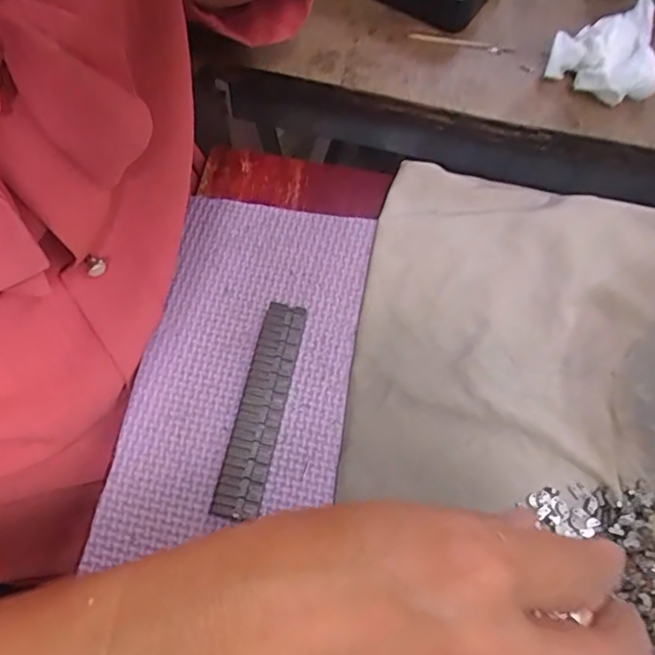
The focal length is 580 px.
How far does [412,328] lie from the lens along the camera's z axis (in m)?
0.28

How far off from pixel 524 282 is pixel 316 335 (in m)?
0.11

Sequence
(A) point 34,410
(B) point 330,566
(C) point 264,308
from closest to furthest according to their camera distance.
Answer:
(B) point 330,566 < (A) point 34,410 < (C) point 264,308

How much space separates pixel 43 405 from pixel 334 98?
21.4cm

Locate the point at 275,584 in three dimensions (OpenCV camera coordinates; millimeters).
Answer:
(-12, 62, 137)

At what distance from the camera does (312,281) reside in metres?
0.29

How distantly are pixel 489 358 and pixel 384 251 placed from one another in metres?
0.07

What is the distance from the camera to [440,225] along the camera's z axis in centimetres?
30.2

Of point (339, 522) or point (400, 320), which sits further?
point (400, 320)

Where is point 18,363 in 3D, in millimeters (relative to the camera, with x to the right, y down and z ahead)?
(-132, 15, 244)

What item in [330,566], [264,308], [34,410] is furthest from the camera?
[264,308]

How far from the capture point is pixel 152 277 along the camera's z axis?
254 millimetres

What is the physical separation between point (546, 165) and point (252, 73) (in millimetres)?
170

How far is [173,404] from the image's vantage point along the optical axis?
258mm

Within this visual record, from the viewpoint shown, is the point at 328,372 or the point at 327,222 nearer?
the point at 328,372

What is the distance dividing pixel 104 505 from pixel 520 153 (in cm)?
27.8

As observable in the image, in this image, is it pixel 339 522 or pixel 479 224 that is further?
pixel 479 224

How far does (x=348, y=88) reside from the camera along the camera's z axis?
0.999 ft

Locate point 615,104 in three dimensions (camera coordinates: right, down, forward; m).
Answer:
(0.146, -0.113, 0.296)

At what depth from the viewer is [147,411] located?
0.840 feet

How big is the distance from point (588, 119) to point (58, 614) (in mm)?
304

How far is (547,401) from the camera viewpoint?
26.1 centimetres

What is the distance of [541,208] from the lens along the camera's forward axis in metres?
0.30
